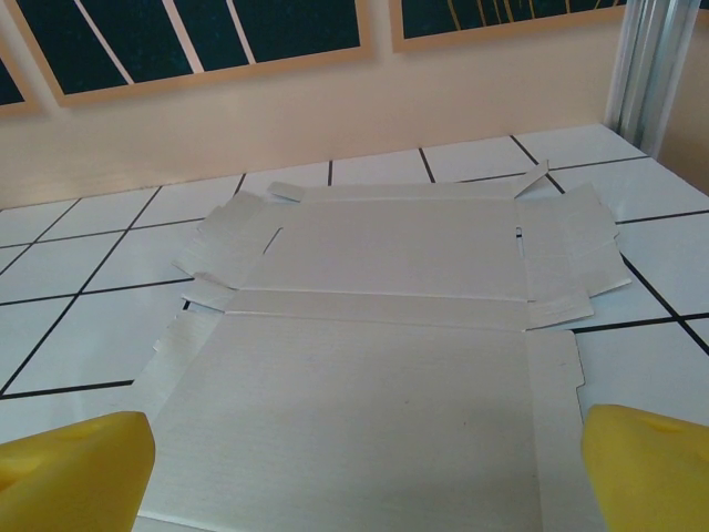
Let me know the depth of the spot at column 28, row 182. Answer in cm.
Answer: about 50.0 cm
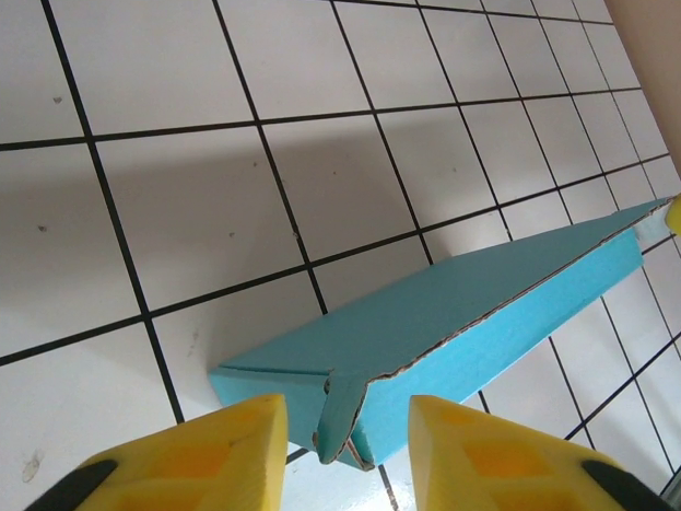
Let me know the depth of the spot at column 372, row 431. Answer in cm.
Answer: about 12.1 cm
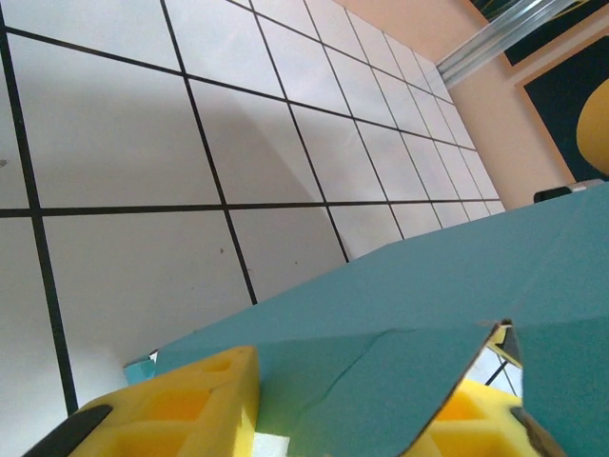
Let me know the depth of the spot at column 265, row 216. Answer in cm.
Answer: about 25.5 cm
